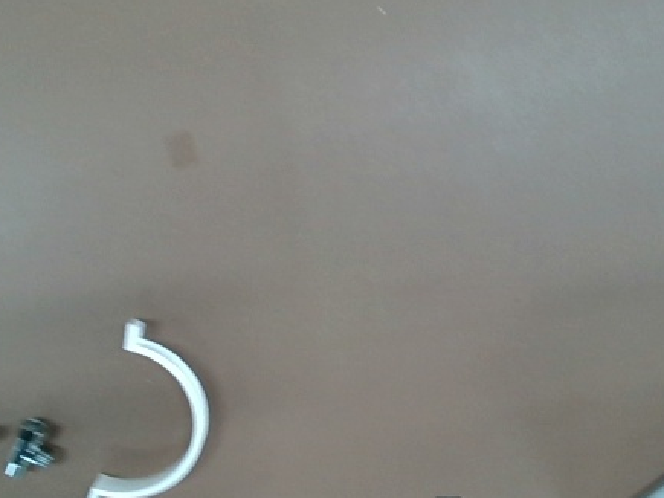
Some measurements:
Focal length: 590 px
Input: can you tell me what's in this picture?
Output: a plain brownish surface with a white c-shaped piece and a small shiny metal part near the lower left, plus a bit of something greyish at the bottom right corner.
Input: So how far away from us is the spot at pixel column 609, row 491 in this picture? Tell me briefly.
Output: Close to 59.8 cm.
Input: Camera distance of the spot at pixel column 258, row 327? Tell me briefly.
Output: The spot at pixel column 258, row 327 sits about 56.3 cm away.
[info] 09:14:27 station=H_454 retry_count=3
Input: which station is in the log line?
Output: H_454
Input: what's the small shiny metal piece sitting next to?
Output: a white curved piece
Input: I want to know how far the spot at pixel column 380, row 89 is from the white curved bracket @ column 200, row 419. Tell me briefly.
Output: It's about 35.2 cm.
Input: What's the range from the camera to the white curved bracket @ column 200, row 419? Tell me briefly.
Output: Roughly 55.8 cm from the viewpoint.
